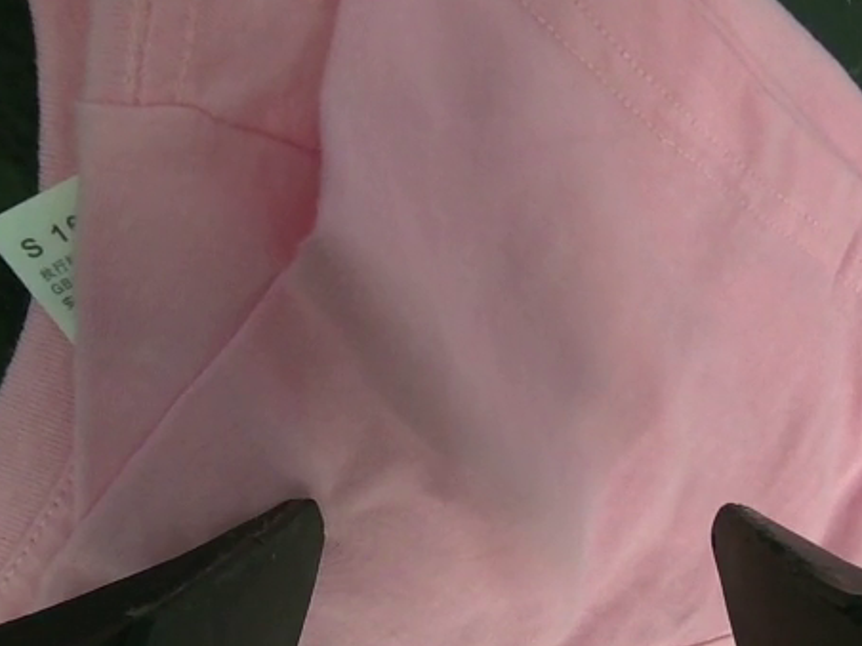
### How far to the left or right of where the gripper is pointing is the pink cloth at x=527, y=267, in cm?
0.3 cm right

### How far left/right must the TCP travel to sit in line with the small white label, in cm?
7.6 cm left

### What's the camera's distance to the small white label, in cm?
~11.6 cm

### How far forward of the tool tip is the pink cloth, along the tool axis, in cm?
~4.6 cm

